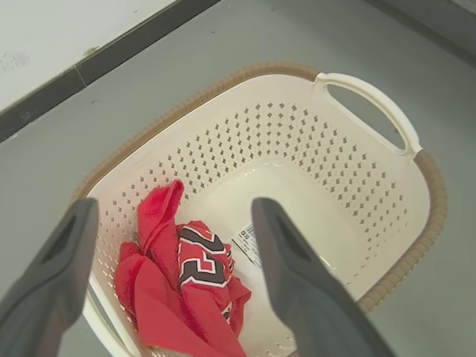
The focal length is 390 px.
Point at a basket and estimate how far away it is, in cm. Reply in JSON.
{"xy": [263, 138], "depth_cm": 47.9}
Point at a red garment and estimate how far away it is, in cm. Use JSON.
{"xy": [181, 294], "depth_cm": 35.8}
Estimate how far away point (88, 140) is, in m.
0.584
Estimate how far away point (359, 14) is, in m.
0.630
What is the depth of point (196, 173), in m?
0.470
